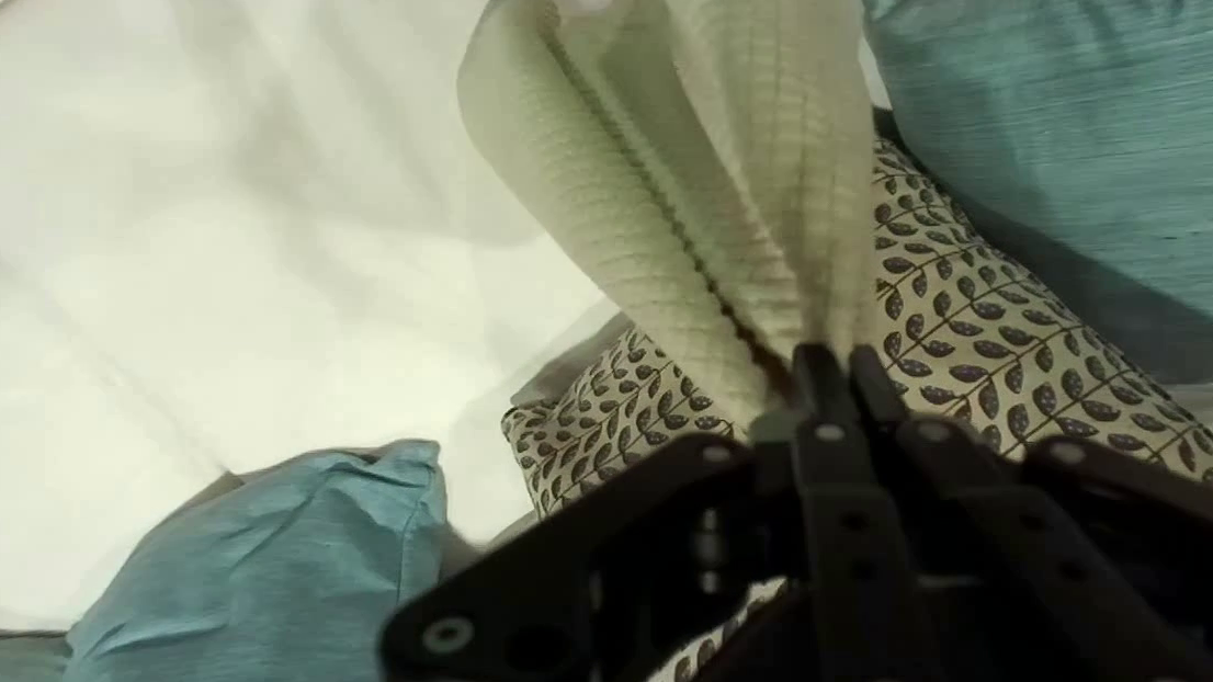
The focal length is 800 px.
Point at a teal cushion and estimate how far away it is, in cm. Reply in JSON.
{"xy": [235, 621], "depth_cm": 68.1}
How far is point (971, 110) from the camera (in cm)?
55.8
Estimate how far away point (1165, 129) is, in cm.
48.9
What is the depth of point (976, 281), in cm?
51.3
